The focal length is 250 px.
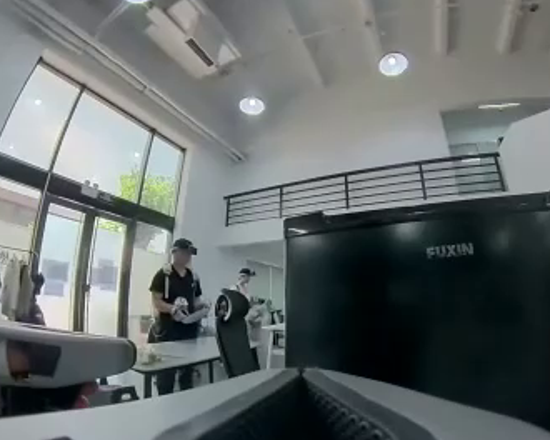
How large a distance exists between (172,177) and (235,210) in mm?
1717

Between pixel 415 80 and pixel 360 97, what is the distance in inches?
52.85

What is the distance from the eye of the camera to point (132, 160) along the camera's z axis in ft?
15.743

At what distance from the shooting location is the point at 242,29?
14.746 ft

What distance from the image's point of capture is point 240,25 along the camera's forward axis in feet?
14.521

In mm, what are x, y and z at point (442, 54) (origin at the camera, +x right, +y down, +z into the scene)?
(3643, -3896, 4486)

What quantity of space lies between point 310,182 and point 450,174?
2.961m

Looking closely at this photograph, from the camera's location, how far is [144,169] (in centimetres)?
500.7

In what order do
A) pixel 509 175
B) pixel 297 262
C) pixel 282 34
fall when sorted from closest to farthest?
pixel 297 262 < pixel 509 175 < pixel 282 34

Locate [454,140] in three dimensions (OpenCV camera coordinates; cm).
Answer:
(416.2, -198.5, 500.1)

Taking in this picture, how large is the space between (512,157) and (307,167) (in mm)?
4114

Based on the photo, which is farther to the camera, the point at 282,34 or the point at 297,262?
the point at 282,34

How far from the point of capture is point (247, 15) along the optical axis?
13.900 ft

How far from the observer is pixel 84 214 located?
3837 millimetres

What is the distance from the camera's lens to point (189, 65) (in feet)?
14.686

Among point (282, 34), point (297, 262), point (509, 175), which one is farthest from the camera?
point (282, 34)

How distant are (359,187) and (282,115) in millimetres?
2894

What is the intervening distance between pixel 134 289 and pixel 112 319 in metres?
0.685

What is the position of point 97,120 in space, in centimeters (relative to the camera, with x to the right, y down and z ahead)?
(-330.9, -187.9, 415.9)

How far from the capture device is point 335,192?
5266 millimetres

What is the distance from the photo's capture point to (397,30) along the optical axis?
14.091ft

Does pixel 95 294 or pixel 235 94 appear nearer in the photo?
pixel 95 294
